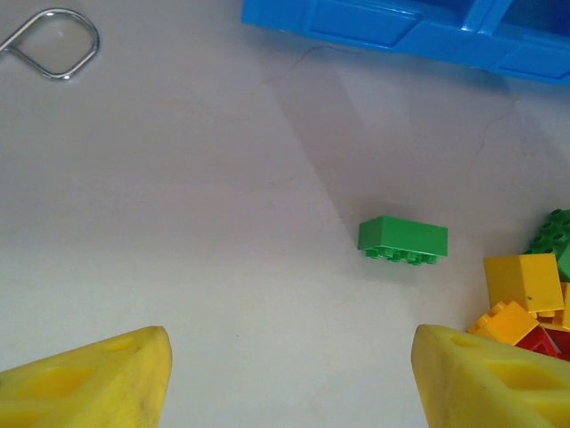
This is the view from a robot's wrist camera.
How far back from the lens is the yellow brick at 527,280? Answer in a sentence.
The depth is 23.3 cm.

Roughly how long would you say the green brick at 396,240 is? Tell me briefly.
Looks like 5.6 cm.

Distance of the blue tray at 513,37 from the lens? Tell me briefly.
Estimated at 23.8 cm.

